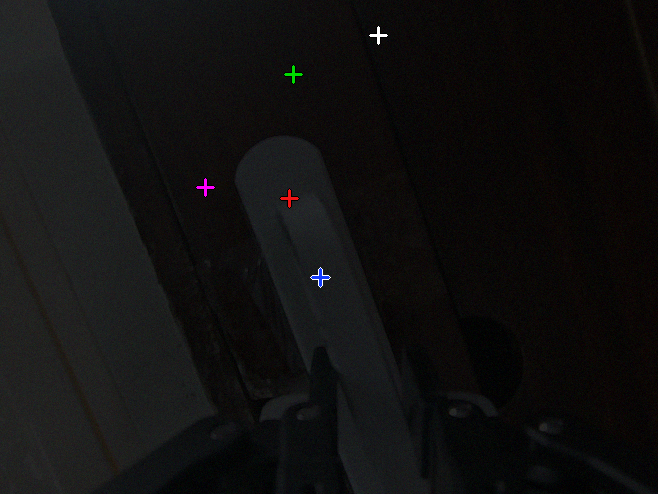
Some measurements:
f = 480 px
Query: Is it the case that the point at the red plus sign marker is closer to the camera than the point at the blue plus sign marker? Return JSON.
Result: {"estimate": false}
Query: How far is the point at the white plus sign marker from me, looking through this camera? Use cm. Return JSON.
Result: {"estimate_cm": 16.5}
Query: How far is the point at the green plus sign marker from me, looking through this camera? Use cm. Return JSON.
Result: {"estimate_cm": 16.2}
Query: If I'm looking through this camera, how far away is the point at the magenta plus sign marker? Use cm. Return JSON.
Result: {"estimate_cm": 16.0}
